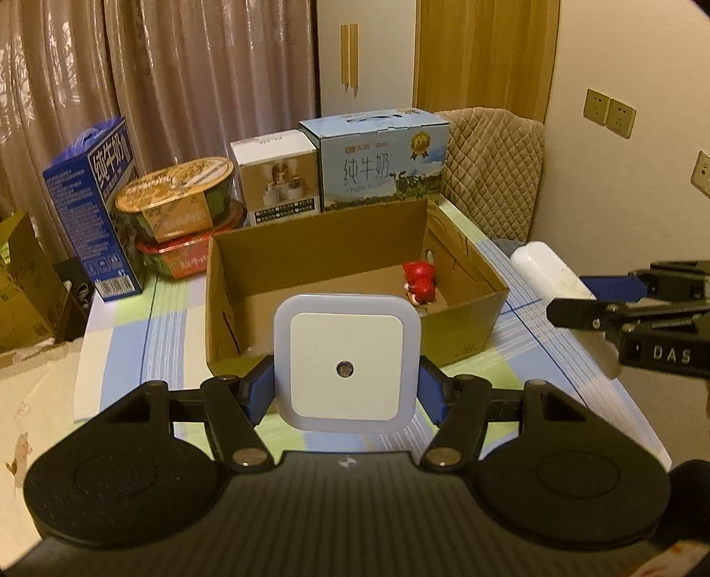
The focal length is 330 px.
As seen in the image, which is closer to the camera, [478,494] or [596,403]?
[478,494]

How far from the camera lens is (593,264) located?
0.809 metres

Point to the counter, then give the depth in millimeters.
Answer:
(119, 355), 421 millimeters

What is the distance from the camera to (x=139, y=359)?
421 mm

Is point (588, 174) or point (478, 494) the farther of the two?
point (588, 174)

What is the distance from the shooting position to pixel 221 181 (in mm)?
451

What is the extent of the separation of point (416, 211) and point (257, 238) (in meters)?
0.241

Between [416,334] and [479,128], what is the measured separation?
77.3 centimetres

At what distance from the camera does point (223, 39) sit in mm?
1010

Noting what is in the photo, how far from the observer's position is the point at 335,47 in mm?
969

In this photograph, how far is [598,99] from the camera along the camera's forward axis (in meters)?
0.605

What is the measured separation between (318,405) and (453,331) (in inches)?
10.27

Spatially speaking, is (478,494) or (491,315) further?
(491,315)

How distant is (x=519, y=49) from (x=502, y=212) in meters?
0.489

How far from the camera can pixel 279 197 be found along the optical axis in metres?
0.538

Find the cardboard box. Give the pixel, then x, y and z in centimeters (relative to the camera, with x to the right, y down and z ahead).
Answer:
(461, 328), at (13.0, 5.4, 36.1)

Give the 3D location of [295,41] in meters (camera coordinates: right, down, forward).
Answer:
(-0.223, -1.026, 1.129)

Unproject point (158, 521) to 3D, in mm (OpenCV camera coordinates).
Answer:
(-31, 40, 37)

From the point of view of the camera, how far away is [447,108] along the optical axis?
702mm
